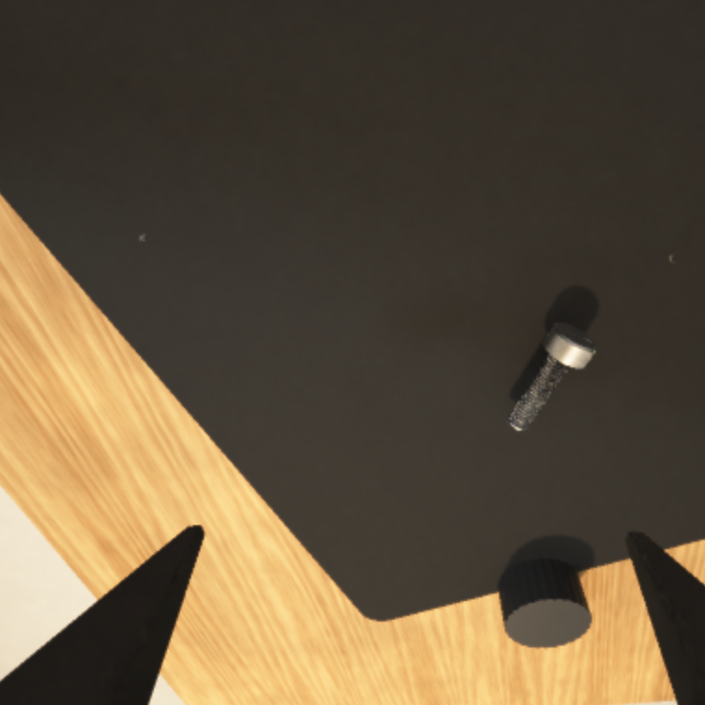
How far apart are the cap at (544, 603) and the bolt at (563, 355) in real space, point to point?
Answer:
It's about 181 millimeters.
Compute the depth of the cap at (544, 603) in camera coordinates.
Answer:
Depth: 314 millimeters.
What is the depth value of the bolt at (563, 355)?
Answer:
Depth: 230 millimeters.
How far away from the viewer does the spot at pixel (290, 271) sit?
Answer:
I'd say 245 millimeters.
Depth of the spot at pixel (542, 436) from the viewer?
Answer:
About 283 millimeters.
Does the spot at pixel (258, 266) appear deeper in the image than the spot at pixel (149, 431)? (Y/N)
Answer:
N
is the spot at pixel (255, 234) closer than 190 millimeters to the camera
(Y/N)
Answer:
N
